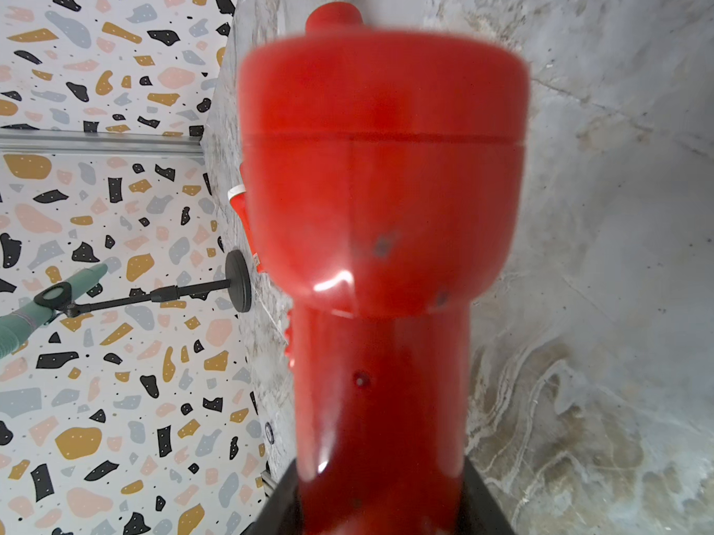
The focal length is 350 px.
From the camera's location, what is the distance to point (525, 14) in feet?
0.576

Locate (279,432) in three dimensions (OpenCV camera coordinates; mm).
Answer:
(-138, 279, 641)

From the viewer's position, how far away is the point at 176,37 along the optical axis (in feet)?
1.951

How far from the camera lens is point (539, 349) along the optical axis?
0.192 metres

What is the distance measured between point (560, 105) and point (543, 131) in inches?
0.51

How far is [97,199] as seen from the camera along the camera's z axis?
0.771m

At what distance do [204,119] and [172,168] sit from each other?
0.453ft

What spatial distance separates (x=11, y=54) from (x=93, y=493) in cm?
69.4

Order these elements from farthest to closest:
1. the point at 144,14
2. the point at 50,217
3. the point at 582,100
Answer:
the point at 50,217, the point at 144,14, the point at 582,100

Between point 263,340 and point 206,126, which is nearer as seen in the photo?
point 263,340

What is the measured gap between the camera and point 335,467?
6.5cm

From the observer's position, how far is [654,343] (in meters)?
0.145

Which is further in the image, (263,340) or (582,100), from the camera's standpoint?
(263,340)

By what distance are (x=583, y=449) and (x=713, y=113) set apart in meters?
0.154

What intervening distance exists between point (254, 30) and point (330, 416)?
1.752ft

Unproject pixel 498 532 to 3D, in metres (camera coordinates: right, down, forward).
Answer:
(0.027, 0.048, 0.065)

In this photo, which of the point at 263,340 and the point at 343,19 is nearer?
the point at 343,19

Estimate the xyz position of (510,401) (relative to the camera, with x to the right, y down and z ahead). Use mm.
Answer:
(96, 79, 213)

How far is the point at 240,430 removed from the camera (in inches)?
31.69

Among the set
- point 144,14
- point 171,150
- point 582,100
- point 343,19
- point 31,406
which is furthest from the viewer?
point 171,150

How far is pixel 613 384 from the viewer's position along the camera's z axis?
6.35 inches

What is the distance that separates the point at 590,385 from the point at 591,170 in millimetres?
99

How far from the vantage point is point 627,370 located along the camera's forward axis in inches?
6.10
